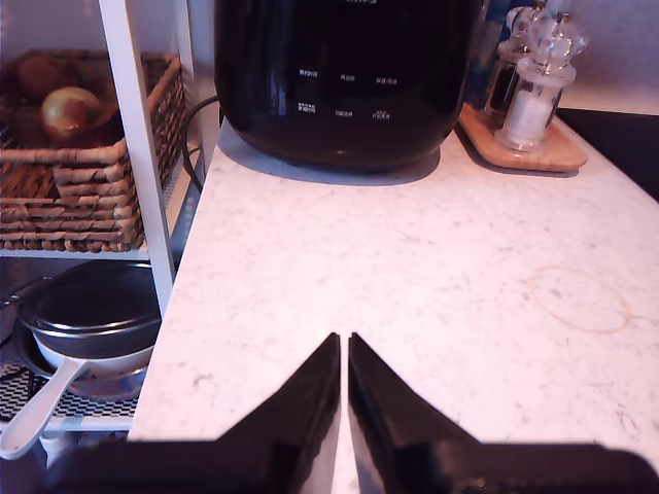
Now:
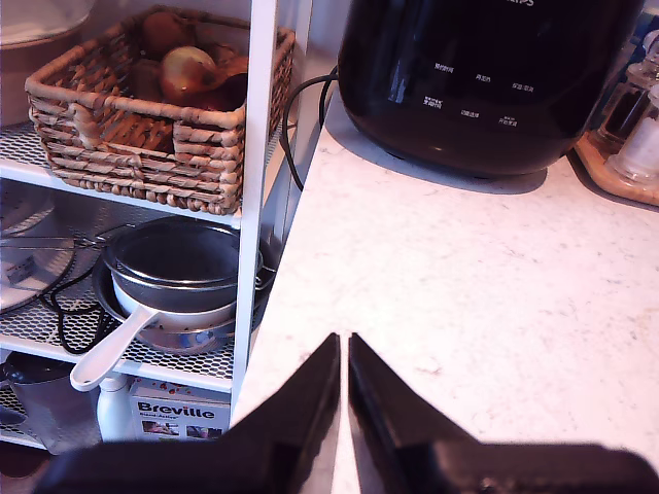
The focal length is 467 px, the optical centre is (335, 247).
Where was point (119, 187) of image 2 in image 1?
[12, 242]
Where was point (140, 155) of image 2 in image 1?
[26, 206]
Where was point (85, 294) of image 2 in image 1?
[13, 358]
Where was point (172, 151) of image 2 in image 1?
[58, 196]
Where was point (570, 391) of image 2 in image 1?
[466, 361]
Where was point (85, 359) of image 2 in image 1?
[12, 425]
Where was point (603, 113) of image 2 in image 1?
[487, 92]
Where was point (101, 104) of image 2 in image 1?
out of view
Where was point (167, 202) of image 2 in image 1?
[65, 248]
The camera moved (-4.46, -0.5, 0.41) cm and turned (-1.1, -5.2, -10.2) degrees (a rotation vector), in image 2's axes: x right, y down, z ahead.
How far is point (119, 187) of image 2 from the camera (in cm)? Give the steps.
Match in image 1: (12, 242)
Lens distortion: small
Without the rotation = (12, 242) rotated by (1.1, 5.2, 10.2) degrees = (77, 183)
Parallax in x = 77 - 119 = -42 px
Pixels from centre = 77 - 335 = -258 px
Depth = (focal length × move right - pixels from centre × move ahead) / parallax = (467 × (-4.46) - (-258) × 0.41) / (-42) = (-2082.82 - (-105.78)) / (-42) = -1977.04 / (-42) = 47.1 cm
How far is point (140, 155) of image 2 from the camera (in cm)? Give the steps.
Match in image 1: (26, 206)
Lens distortion: small
Without the rotation = (26, 206) rotated by (1.1, 5.2, 10.2) degrees = (95, 152)
Parallax in x = 95 - 140 = -45 px
Pixels from centre = 95 - 335 = -240 px
Depth = (focal length × move right - pixels from centre × move ahead) / parallax = (467 × (-4.46) - (-240) × 0.41) / (-45) = (-2082.82 - (-98.4)) / (-45) = -1984.42 / (-45) = 44.1 cm
